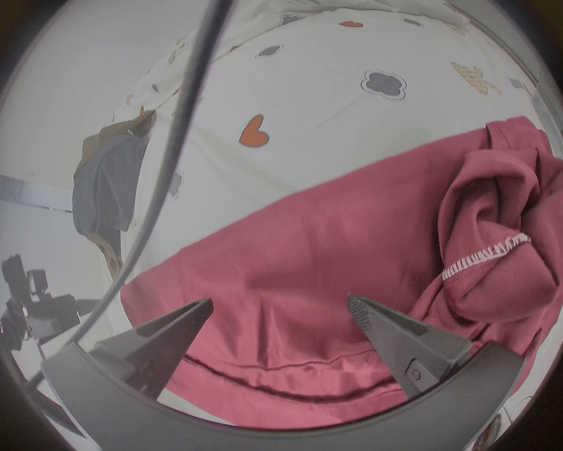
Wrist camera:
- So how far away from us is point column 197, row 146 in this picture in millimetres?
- About 178 millimetres.
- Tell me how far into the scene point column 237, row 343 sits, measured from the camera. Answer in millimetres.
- About 107 millimetres.
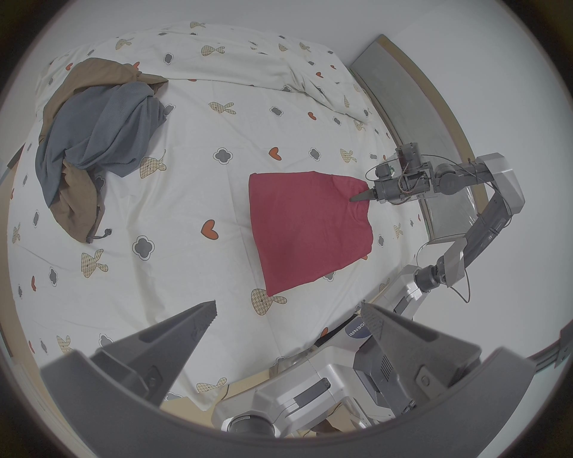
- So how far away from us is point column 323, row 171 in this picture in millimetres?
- About 463 millimetres.
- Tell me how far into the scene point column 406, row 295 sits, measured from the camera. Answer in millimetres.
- About 426 millimetres.
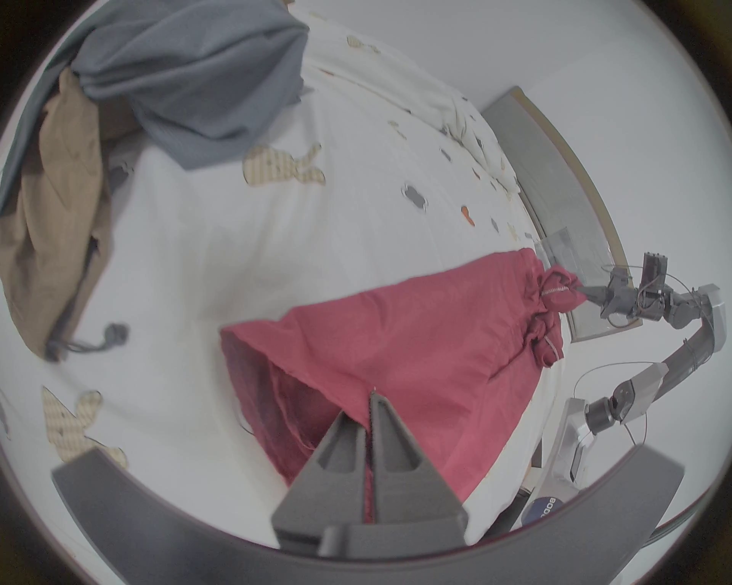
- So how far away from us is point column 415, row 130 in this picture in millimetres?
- About 337 millimetres.
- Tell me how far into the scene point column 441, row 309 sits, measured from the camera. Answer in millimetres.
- About 176 millimetres.
